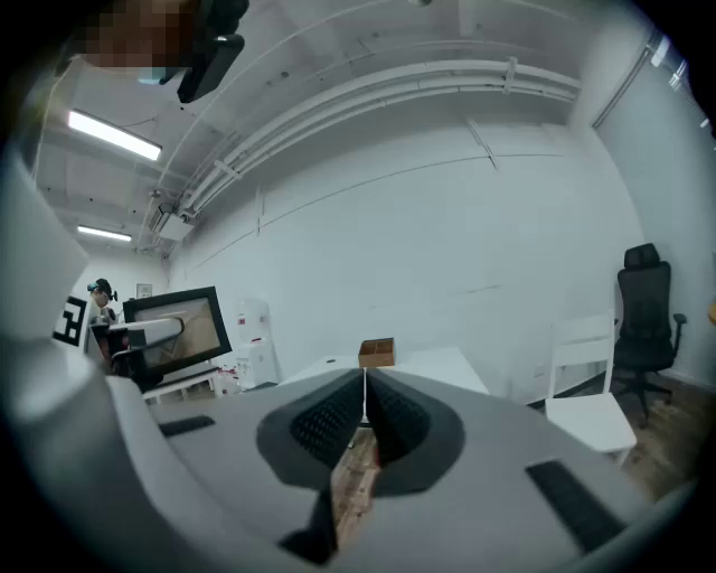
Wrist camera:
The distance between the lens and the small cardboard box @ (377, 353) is 3.0 ft.
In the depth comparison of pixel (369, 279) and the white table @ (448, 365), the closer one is the white table @ (448, 365).
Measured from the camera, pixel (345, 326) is 4.5 ft away.
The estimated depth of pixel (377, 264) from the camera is 4.3 ft.
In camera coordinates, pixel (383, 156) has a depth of 4.5 ft.
